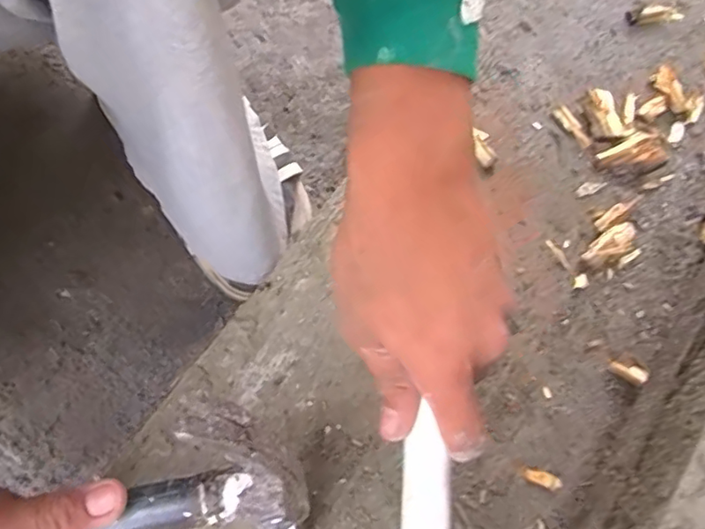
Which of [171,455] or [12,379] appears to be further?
[12,379]

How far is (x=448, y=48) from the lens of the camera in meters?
0.253

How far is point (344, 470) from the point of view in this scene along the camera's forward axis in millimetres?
356

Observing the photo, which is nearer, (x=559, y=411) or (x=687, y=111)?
(x=559, y=411)

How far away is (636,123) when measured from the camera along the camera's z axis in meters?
0.457

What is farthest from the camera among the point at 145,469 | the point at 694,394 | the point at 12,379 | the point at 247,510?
the point at 12,379

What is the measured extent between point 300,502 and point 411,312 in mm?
122

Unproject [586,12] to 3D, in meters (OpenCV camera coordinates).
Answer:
(0.206, -0.222, 0.502)

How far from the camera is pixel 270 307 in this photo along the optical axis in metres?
0.392

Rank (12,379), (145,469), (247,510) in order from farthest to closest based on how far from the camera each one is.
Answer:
1. (12,379)
2. (145,469)
3. (247,510)

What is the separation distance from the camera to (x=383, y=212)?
0.257 meters

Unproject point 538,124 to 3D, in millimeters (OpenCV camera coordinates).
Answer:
(149, -113, 458)

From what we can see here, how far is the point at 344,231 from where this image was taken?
26.9 cm

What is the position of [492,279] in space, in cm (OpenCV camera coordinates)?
(6.8, 0.8, 27.7)

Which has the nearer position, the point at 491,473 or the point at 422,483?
the point at 422,483

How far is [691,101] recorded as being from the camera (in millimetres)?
461

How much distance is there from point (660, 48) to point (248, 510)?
0.494 meters

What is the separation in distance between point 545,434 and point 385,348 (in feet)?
0.523

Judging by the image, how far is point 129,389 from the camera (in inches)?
17.01

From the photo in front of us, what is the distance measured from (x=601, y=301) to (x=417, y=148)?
230 millimetres

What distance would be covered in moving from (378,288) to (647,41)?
39.4 centimetres

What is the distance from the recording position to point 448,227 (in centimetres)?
26.0

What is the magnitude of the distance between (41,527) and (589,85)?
0.485 m
